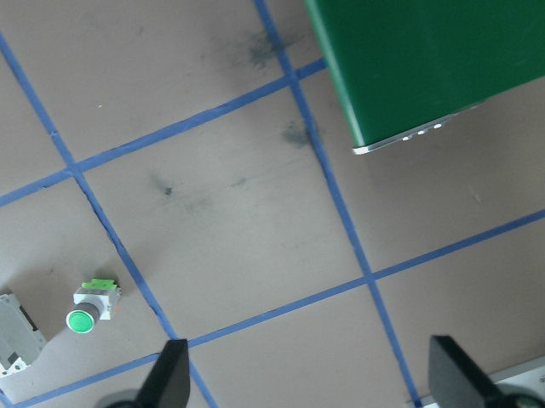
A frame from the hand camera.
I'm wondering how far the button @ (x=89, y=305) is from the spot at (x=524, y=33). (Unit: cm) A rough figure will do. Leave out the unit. 46
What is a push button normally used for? It is pressed to switch or start something.
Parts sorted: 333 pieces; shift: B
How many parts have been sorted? 333 pieces
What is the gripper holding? Nothing
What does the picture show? A scuffed grey-brown surface with a grid of blue lines, a large green flat object with a metal edge, a small part with a round green button, and dark gripper fingers at the bottom.
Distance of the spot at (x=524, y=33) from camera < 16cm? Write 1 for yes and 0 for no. 0
